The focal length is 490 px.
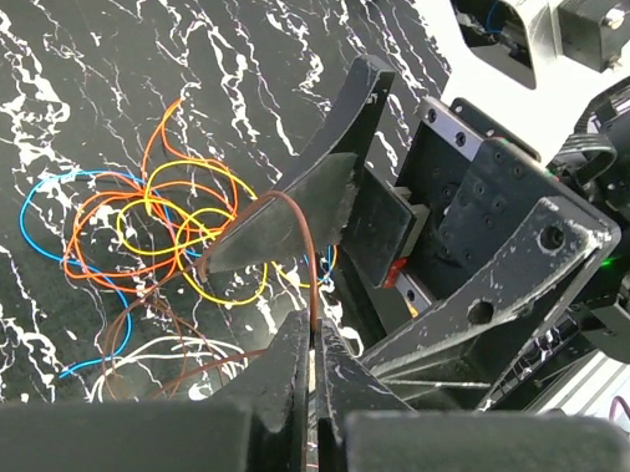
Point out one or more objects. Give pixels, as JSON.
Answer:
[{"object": "thin brown cable", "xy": [314, 283]}]

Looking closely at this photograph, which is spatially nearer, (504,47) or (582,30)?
(582,30)

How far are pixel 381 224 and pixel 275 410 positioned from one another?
0.171 metres

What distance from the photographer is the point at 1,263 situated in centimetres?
41.0

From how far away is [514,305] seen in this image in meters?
0.154

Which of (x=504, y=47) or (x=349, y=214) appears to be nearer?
(x=504, y=47)

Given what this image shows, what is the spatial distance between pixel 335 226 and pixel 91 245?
0.287 meters

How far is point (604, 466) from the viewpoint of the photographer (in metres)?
0.032

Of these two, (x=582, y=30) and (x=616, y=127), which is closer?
(x=582, y=30)

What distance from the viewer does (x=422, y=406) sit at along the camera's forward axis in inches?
7.64

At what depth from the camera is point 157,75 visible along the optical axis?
0.537 meters

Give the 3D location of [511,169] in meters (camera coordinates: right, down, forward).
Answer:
(0.070, -0.024, 0.174)

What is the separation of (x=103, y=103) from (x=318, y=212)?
0.355 meters

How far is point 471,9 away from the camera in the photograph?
0.178 m

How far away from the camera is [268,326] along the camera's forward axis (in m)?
0.497

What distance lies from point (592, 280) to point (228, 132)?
41.2 cm

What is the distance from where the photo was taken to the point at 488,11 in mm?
172

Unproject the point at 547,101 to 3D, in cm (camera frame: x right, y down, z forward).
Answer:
(8.5, -4.9, 17.9)
